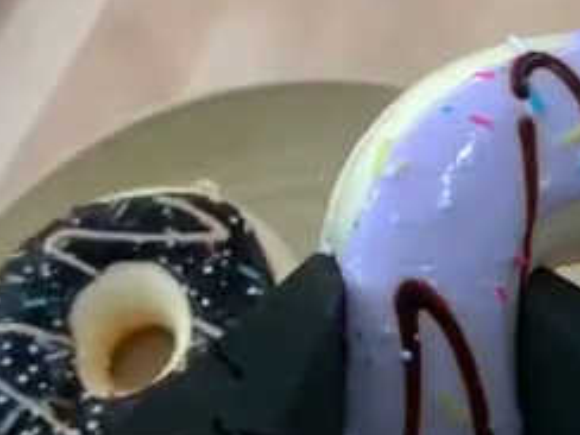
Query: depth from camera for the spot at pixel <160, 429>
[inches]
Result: 2.5 in
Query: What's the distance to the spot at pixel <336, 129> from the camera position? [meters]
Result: 0.206 m
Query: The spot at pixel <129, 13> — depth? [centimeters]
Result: 26.9 cm
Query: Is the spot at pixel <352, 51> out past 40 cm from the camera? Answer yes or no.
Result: no
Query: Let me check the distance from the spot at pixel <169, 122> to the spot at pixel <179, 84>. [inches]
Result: 1.9 in
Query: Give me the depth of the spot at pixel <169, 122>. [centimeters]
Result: 20.6 cm
